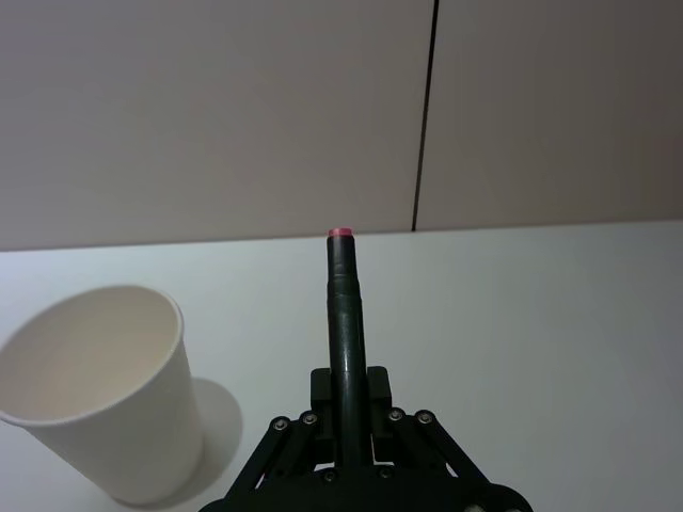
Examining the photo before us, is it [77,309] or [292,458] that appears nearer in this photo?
[292,458]

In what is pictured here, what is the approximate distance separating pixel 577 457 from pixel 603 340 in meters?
0.117

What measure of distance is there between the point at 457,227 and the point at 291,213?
195mm

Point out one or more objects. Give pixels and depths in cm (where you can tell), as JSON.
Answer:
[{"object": "white paper cup", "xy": [106, 384]}, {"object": "black pen", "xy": [345, 308], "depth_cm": 17.0}]

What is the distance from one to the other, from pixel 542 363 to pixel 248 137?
34.6cm

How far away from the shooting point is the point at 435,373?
33.6 centimetres

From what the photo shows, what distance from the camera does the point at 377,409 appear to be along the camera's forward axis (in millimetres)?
149

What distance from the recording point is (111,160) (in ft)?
1.430

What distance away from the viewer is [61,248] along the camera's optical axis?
49.1cm

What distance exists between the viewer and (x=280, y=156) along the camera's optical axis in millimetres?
443

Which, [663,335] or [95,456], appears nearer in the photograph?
[95,456]

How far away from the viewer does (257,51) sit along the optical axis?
38.0 centimetres

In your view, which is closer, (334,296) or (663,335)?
(334,296)

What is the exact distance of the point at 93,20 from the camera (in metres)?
0.358

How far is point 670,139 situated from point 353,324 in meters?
0.473

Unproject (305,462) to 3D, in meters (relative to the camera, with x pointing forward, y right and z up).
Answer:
(0.135, -0.011, -0.067)

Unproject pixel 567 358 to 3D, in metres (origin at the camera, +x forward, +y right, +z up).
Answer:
(0.348, 0.190, -0.086)

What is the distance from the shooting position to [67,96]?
395 mm
